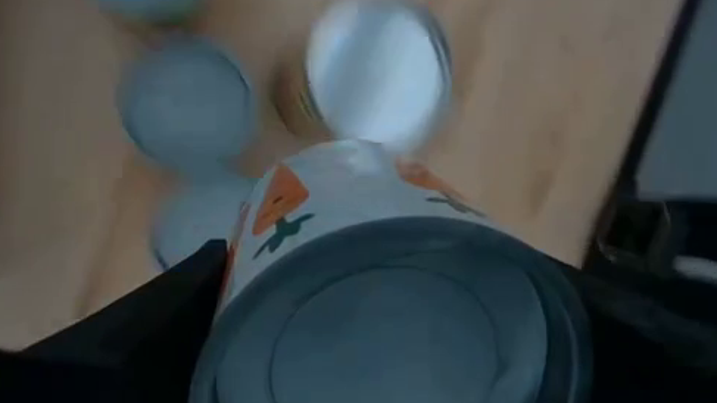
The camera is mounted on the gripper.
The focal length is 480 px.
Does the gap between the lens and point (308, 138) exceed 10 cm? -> yes
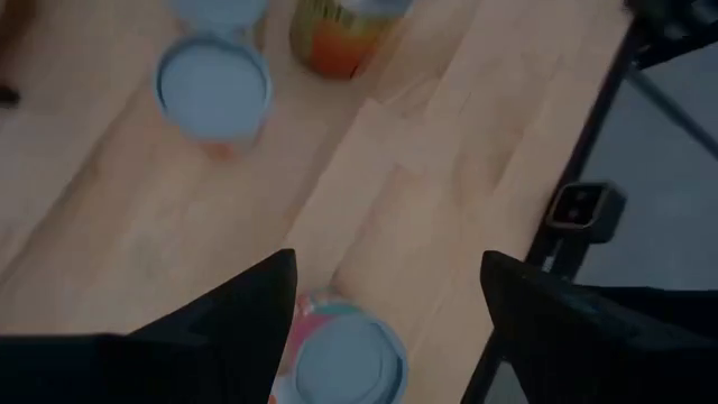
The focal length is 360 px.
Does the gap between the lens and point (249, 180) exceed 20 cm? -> yes
